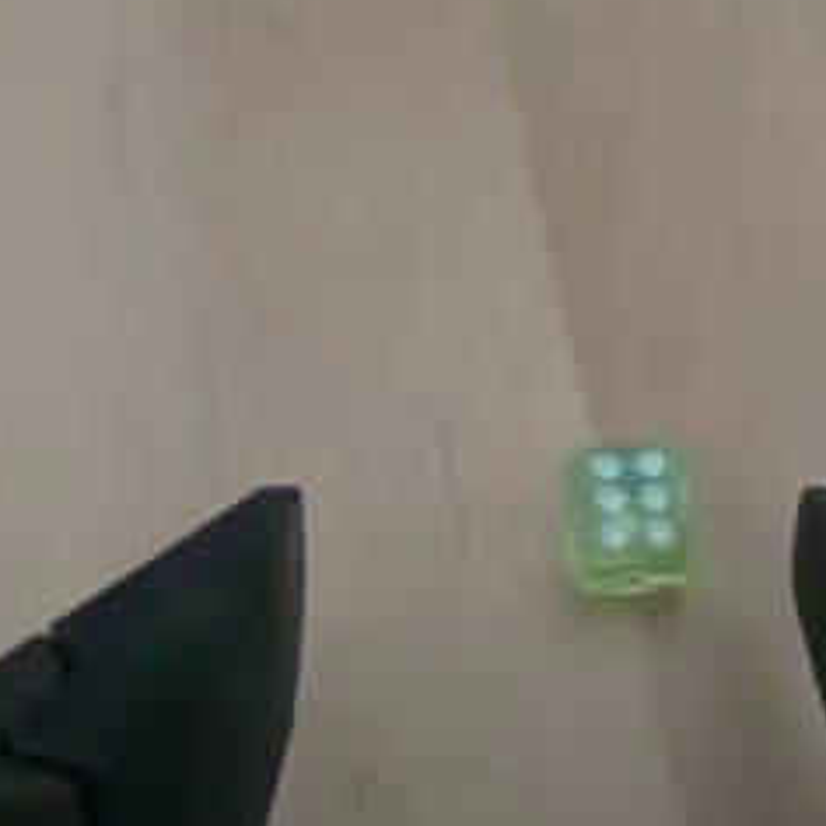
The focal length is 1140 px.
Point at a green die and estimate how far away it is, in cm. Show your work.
Pixel: (628, 523)
Edge pixels: (624, 446), (624, 596)
Span in the image = 596 - 446 = 150 px
Actual span ≈ 1.7 cm
Depth = focal length · actual span / span in the image = 1140 · 1.7 / 150 = 12.9 cm
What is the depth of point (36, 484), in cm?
13.7
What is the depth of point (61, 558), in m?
0.133
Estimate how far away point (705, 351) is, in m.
0.141
